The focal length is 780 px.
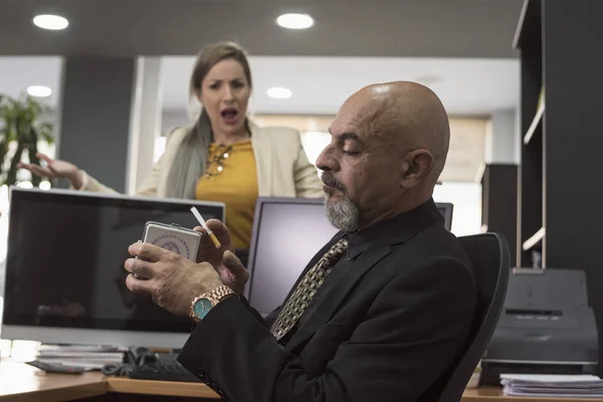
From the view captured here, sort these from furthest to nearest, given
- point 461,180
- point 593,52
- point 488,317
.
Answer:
point 461,180 > point 593,52 > point 488,317

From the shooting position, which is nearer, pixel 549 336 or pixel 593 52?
pixel 549 336

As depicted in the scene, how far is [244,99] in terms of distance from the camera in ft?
8.17

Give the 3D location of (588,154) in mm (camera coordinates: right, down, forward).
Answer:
(837, -136, 2287)

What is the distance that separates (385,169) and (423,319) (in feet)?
0.87

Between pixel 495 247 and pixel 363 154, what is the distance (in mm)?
261

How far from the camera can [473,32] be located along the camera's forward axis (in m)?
4.68

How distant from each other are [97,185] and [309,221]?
77 centimetres

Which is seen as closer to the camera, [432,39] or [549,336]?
[549,336]

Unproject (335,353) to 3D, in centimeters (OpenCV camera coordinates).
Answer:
(5, 22, 115)

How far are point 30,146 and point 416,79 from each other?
3.41 m

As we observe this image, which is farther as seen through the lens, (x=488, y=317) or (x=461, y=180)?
(x=461, y=180)

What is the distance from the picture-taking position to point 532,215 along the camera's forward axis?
121 inches

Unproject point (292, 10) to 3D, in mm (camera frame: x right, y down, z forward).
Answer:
(-48, -1067, 4391)

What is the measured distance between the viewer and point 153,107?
19.1 ft

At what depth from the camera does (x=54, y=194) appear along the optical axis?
198cm

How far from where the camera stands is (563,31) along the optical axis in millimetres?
2357

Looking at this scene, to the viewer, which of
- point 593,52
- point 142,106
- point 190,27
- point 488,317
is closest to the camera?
point 488,317

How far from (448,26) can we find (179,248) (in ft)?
11.6

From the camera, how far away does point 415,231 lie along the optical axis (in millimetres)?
1264

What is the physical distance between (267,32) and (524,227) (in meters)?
2.35

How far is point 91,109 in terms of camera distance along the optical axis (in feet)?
18.2

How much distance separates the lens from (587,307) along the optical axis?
196cm
